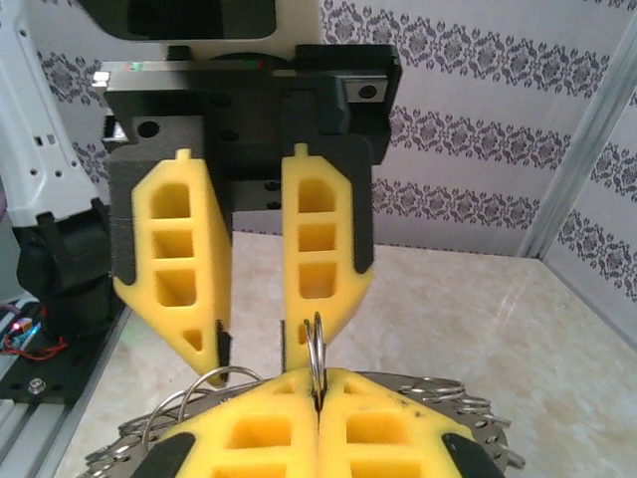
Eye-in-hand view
> Checking: how far is the point at (50, 131) from my camera right now? (in mm)
339 mm.
> Checking: how far is the point at (592, 121) from my camera right now? (in mm)
701 mm.
> Checking: how far is the point at (531, 351) from my camera right now? (in mm)
532 mm.
